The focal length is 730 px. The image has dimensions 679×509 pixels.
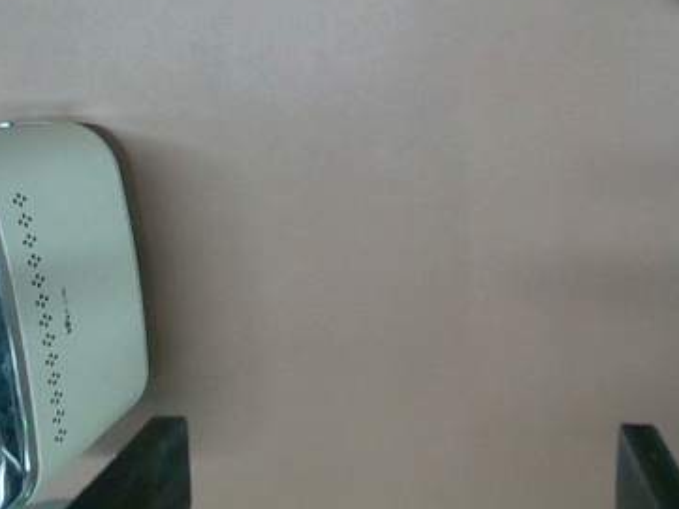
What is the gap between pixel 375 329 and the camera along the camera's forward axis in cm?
61.6

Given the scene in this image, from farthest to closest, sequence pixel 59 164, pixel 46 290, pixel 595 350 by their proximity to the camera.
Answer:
pixel 595 350, pixel 59 164, pixel 46 290

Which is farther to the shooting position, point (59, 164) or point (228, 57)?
point (228, 57)

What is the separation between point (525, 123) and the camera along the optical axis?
552mm

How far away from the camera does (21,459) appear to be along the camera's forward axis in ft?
1.658

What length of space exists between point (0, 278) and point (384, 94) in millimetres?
291

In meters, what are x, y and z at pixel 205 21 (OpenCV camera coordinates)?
(-0.105, -0.185, 0.585)

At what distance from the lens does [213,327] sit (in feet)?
2.112

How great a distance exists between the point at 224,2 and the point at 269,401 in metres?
0.332

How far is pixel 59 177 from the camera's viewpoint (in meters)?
0.536

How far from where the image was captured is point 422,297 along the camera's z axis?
0.602 metres

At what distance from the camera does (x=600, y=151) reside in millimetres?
545

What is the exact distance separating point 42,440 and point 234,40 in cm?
31.5

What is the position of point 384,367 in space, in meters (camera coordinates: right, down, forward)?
(0.039, 0.094, 0.622)

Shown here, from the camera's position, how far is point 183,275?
63.8cm

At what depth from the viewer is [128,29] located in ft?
1.963

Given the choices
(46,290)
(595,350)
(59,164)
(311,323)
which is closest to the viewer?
(46,290)

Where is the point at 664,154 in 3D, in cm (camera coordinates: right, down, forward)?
(25.3, -7.7, 53.6)

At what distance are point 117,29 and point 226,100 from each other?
4.10 inches

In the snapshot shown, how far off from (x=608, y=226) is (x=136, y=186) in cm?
38.6

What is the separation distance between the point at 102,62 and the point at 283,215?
19.0cm

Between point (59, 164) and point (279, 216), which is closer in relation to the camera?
point (59, 164)

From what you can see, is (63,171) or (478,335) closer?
(63,171)
